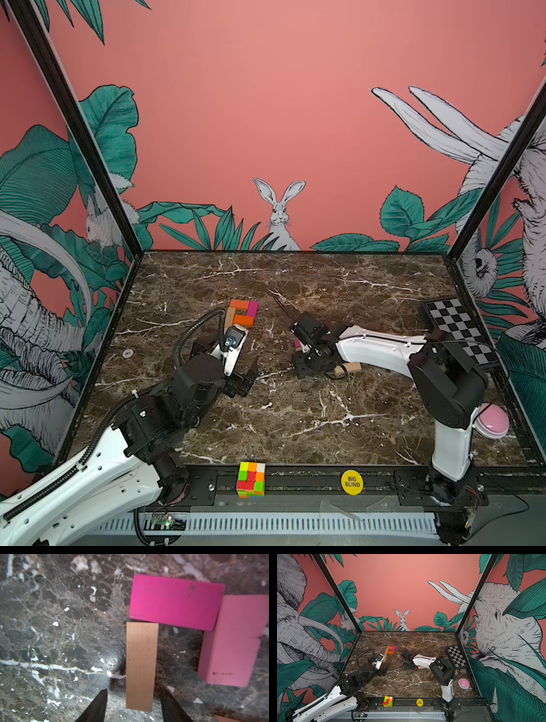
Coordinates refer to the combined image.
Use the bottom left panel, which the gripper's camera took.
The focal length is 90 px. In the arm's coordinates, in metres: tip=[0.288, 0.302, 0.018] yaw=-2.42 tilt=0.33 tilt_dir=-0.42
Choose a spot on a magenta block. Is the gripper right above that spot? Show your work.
Magenta block: pixel (174, 602)
Going straight down, the gripper lands at: (133, 694)
Gap right in the image ≈ 0.030 m
Gap up in the image ≈ 0.079 m
Image right, in the arm's axes = (cos(yaw), sin(yaw)) = (cos(-2.42), sin(-2.42)) = (-0.751, -0.661)
Image up, in the arm's axes = (-sin(yaw), cos(yaw)) = (0.661, -0.751)
Move = gap right × image right + gap up × image up = 0.030 × (-0.751, -0.661) + 0.079 × (0.661, -0.751) = (0.030, -0.079) m
Goal = tip + move = (0.288, 0.302) + (0.030, -0.079) = (0.318, 0.223) m
Distance to move = √(0.030² + (-0.079)²) = 0.085 m
Lined up (within 0.02 m)? 0.085 ≥ 0.02, so no
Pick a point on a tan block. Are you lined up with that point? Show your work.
Tan block: pixel (140, 664)
Going straight down, the gripper lands at: (133, 694)
Gap right in the image ≈ 0.007 m
Gap up in the image ≈ 0.034 m
Image right, in the arm's axes = (cos(yaw), sin(yaw)) = (cos(-2.42), sin(-2.42)) = (-0.751, -0.661)
Image up, in the arm's axes = (-sin(yaw), cos(yaw)) = (0.661, -0.751)
Move = gap right × image right + gap up × image up = 0.007 × (-0.751, -0.661) + 0.034 × (0.661, -0.751) = (0.017, -0.030) m
Goal = tip + move = (0.288, 0.302) + (0.017, -0.030) = (0.305, 0.272) m
Distance to move = √(0.017² + (-0.030)²) = 0.034 m
Lined up (within 0.02 m)? 0.034 ≥ 0.02, so no
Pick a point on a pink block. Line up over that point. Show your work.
Pink block: pixel (233, 641)
Going straight down, the gripper lands at: (133, 694)
Gap right in the image ≈ 0.071 m
Gap up in the image ≈ 0.055 m
Image right, in the arm's axes = (cos(yaw), sin(yaw)) = (cos(-2.42), sin(-2.42)) = (-0.751, -0.661)
Image up, in the arm's axes = (-sin(yaw), cos(yaw)) = (0.661, -0.751)
Move = gap right × image right + gap up × image up = 0.071 × (-0.751, -0.661) + 0.055 × (0.661, -0.751) = (-0.017, -0.088) m
Goal = tip + move = (0.288, 0.302) + (-0.017, -0.088) = (0.271, 0.214) m
Distance to move = √((-0.017)² + (-0.088)²) = 0.090 m
Lined up before moving (within 0.02 m)? 0.090 ≥ 0.02, so no
